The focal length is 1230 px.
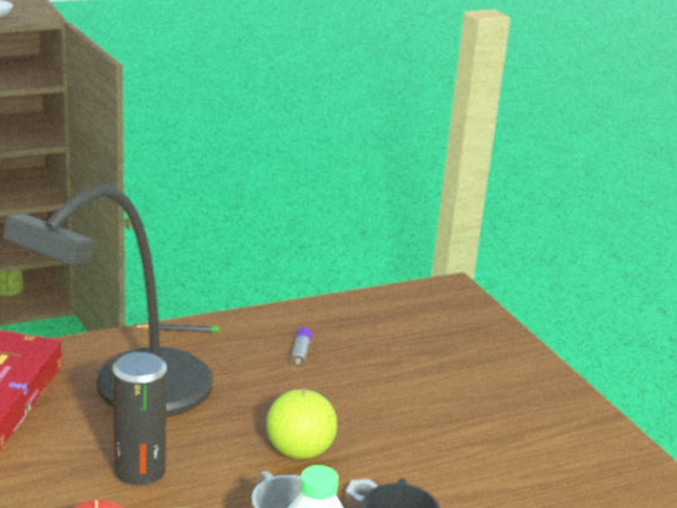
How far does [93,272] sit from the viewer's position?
2925mm

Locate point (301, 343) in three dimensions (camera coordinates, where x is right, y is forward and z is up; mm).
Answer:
(-45, 1488, -108)

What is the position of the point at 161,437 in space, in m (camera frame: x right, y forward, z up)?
(-0.178, 1.230, -0.185)

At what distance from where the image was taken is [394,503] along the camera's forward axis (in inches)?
45.80

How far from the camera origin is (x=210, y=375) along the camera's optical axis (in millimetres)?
1413

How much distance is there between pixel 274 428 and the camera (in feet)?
4.210

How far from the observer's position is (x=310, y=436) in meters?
1.273

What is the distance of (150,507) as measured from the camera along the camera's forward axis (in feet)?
4.001

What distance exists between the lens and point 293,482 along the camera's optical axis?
3.809 ft

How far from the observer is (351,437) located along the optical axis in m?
1.353

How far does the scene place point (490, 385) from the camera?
57.85 inches

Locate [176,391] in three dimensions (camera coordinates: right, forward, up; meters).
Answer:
(-0.182, 1.375, -0.155)
